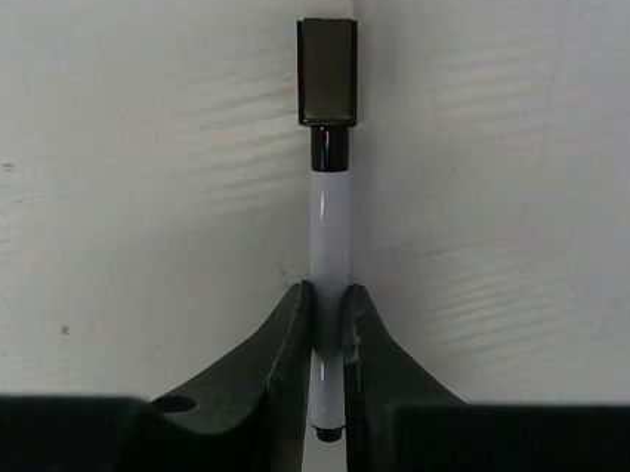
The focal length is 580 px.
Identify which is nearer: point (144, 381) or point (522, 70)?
point (522, 70)

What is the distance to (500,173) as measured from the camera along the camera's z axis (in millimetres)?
138

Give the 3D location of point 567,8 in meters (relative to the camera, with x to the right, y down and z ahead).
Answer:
(0.057, -0.052, 0.128)

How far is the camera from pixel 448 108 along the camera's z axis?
0.444 ft

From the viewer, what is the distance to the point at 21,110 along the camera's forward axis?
5.73 inches

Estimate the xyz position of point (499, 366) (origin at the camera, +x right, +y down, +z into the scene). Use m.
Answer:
(0.049, 0.034, 0.150)

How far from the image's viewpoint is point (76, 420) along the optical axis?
3.5cm

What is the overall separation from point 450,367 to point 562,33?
0.09m

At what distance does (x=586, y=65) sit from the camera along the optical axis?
0.13 metres

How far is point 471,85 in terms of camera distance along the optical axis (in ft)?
0.44

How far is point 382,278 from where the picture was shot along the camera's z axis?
0.482 ft

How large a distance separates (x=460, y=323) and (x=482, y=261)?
1.7 cm

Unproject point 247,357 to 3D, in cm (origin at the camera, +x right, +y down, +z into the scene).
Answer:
(-1.1, 2.0, 9.8)

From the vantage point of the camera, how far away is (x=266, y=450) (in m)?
0.08

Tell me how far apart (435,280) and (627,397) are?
0.06m

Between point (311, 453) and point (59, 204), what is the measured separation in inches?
3.69

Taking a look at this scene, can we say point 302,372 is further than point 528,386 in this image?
No

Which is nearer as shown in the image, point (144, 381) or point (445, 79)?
point (445, 79)

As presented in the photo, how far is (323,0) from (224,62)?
2.7 centimetres

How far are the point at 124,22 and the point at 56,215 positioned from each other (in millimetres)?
51

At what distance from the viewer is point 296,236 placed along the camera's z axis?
14.6cm
